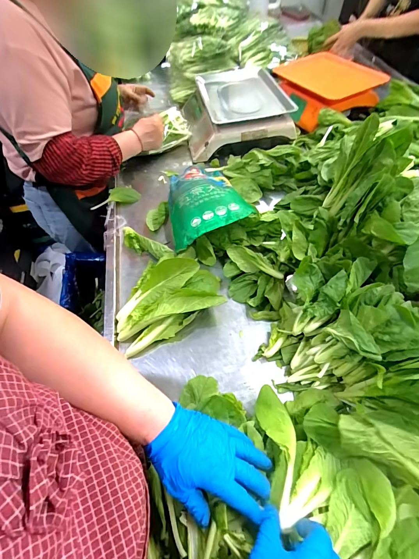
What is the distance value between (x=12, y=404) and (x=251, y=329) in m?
0.439

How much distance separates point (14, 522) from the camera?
0.151 meters

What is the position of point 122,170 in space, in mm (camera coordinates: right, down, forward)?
(-271, -337, 907)

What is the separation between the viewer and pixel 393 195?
1.449 feet

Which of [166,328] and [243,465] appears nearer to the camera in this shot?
[243,465]

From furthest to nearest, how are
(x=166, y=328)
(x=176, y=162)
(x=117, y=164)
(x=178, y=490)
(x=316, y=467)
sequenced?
(x=176, y=162) → (x=117, y=164) → (x=166, y=328) → (x=316, y=467) → (x=178, y=490)

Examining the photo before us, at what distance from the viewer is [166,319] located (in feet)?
1.806

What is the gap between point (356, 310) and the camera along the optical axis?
0.430 metres

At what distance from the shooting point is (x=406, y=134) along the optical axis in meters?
0.449

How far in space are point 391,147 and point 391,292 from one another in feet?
0.755

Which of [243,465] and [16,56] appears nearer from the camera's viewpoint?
[243,465]

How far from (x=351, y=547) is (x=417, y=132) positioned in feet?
2.450

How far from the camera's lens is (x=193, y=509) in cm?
33.9

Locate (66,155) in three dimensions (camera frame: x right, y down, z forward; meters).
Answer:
(-0.319, -0.276, 0.652)

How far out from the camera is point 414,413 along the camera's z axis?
0.394 metres

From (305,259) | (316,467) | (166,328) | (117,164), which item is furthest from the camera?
(117,164)

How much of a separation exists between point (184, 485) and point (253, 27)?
4.220 ft

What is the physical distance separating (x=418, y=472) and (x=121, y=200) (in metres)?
0.810

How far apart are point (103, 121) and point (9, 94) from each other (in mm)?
217

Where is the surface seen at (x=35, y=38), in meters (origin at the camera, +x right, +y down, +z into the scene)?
(-0.346, -0.478, 0.580)

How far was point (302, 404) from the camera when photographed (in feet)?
1.525

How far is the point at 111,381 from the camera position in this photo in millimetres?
323

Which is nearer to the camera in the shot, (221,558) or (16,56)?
(221,558)
